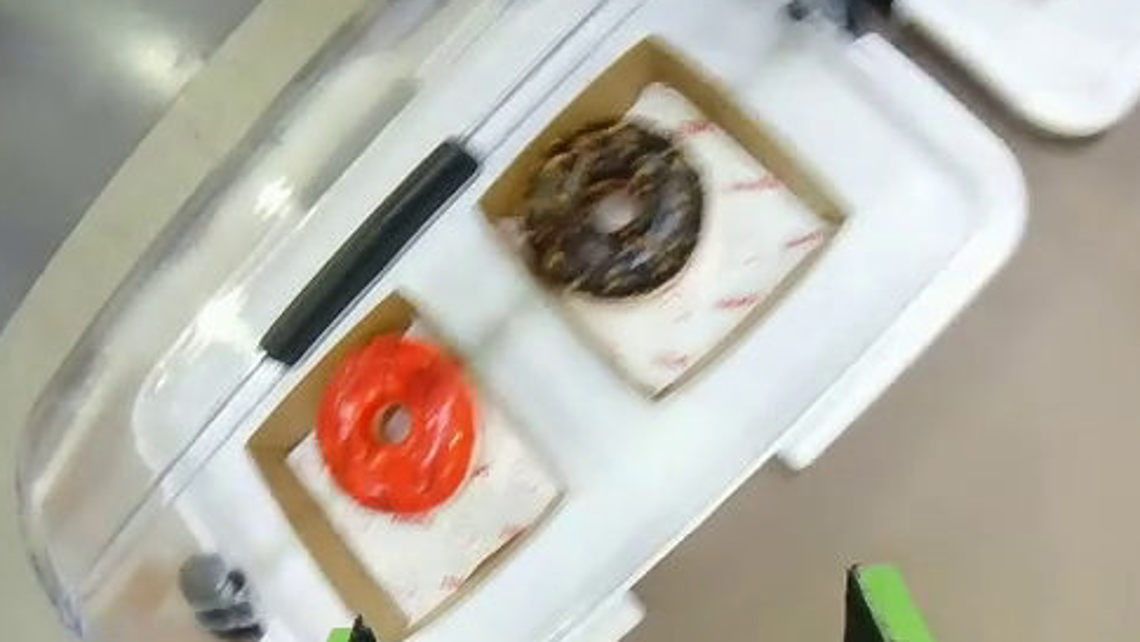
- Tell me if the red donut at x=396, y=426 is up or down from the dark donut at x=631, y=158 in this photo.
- Down
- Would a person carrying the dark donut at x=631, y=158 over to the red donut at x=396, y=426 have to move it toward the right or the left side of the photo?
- Left
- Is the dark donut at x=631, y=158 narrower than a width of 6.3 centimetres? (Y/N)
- N
